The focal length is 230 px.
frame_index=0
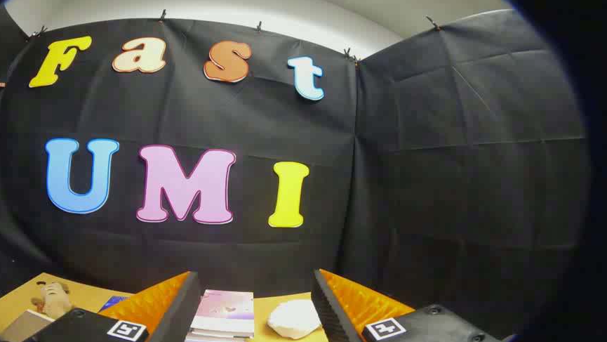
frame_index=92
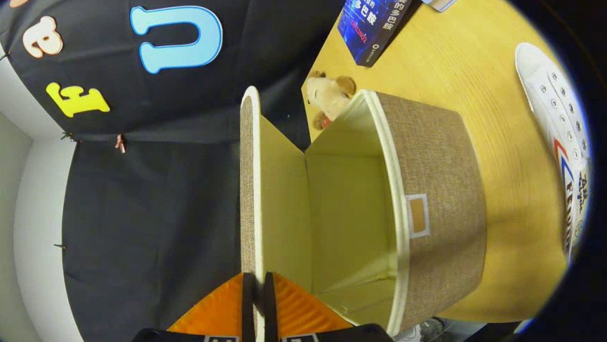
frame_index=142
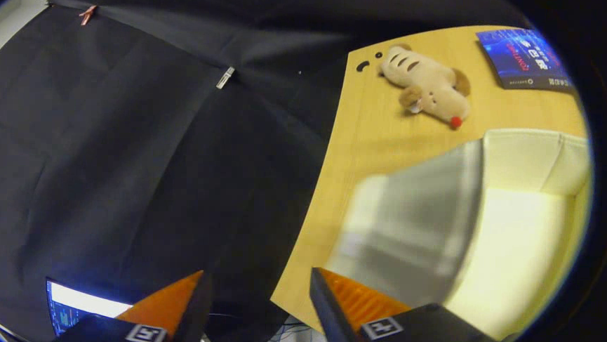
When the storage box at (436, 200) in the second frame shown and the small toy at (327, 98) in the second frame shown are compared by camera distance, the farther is the small toy.
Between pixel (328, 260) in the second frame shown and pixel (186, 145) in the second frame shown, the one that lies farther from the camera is pixel (186, 145) in the second frame shown.
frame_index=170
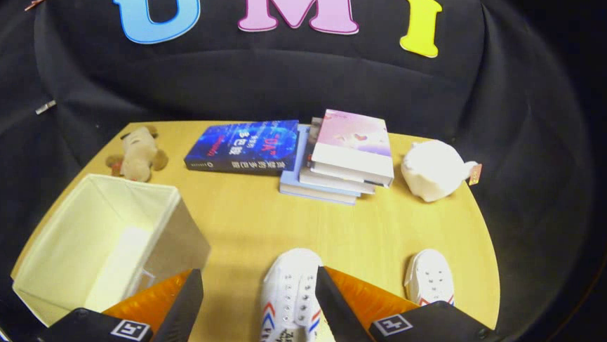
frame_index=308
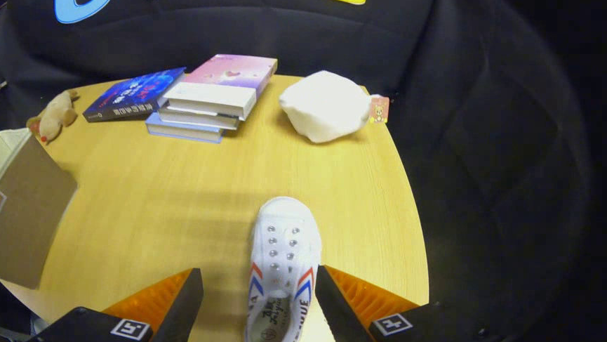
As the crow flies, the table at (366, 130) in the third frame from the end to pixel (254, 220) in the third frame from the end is 0.556 metres.
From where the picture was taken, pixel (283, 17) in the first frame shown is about 1.105 metres away.
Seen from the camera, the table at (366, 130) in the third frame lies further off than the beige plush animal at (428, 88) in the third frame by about 0.156 metres.
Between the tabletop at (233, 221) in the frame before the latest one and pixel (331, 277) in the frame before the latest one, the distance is 0.325 metres.
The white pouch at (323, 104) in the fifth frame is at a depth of 0.383 metres.
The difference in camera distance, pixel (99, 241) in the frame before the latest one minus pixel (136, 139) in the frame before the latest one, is -0.252 metres.
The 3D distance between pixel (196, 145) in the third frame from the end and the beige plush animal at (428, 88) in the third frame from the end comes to 0.686 metres.
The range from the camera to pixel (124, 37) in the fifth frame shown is 0.460 metres.
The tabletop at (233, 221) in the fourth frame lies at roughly 0.412 metres from the camera.
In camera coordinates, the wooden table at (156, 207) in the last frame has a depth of 0.301 metres.
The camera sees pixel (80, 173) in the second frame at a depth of 0.809 metres.
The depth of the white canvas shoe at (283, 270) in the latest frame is 0.228 metres.
